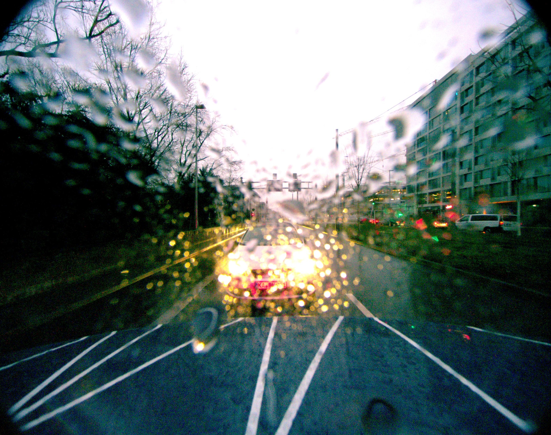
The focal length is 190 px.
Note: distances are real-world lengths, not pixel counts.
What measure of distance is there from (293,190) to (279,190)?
2.17 metres

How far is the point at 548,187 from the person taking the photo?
26.7 meters

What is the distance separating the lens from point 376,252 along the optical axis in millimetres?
8513

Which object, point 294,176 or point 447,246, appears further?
point 294,176

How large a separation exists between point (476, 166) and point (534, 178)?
29.7 ft

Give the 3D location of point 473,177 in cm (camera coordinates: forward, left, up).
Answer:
(3706, -3776, 813)

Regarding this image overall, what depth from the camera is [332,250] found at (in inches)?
380

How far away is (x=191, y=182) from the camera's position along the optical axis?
20.6 meters

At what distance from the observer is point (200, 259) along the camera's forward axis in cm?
823

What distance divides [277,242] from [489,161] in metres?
48.9

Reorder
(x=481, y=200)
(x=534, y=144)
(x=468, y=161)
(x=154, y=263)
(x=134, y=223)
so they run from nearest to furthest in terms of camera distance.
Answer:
1. (x=154, y=263)
2. (x=134, y=223)
3. (x=534, y=144)
4. (x=481, y=200)
5. (x=468, y=161)

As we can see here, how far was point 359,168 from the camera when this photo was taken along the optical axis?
13.8 metres

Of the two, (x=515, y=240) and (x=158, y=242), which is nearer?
(x=158, y=242)

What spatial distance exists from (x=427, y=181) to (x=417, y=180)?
3.53 metres

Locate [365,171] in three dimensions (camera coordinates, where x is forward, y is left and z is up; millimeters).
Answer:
(13599, -6285, 3391)

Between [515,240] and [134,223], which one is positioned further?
[515,240]

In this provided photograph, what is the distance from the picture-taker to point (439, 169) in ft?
156

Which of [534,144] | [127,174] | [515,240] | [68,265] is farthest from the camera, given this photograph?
[534,144]

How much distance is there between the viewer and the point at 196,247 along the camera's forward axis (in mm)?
10665

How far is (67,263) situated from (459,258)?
36.1 ft

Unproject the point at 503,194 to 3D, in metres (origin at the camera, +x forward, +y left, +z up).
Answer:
(32.41, -38.03, 4.28)

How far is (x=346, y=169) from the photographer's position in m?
13.9

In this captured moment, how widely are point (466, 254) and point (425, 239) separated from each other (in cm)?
495
